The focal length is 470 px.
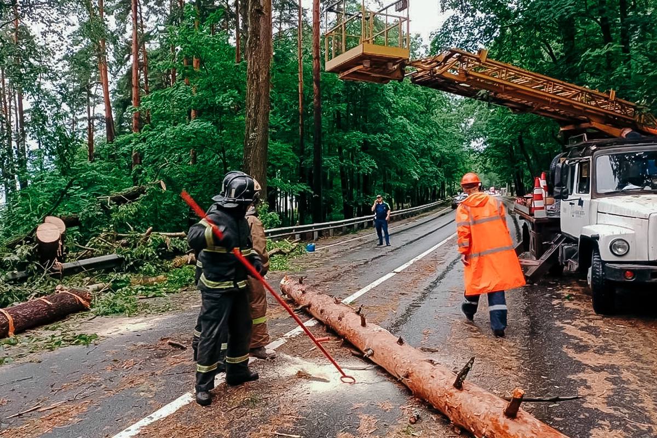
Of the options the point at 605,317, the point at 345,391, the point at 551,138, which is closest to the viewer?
the point at 345,391

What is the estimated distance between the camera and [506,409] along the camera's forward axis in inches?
130

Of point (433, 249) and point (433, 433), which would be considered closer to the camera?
point (433, 433)

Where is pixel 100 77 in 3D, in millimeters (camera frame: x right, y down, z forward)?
(-13027, -8085, 27047)

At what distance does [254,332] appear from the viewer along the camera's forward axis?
17.6 feet

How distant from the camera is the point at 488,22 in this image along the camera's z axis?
16.8 meters

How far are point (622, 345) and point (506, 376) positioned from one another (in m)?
1.88

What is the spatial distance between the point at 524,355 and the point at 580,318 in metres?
1.94

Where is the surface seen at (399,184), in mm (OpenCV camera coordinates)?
(5065, -2426, 33562)

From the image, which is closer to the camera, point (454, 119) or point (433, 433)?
point (433, 433)

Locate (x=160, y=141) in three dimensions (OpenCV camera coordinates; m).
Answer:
(-5.82, -2.69, 16.42)

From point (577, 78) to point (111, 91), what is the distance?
85.6ft

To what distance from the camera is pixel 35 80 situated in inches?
457

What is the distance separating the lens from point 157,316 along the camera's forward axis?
775cm

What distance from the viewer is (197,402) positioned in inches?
166

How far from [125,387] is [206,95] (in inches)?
564

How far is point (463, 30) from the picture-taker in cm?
1739

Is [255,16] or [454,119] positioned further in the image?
[454,119]

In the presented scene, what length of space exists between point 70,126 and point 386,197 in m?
24.4

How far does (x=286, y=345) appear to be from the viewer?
229 inches

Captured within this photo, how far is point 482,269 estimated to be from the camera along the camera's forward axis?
6148mm

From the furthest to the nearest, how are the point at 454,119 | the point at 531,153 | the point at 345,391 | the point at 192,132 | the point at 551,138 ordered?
the point at 454,119 > the point at 531,153 > the point at 551,138 > the point at 192,132 > the point at 345,391

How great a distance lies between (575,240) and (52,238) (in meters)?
10.1
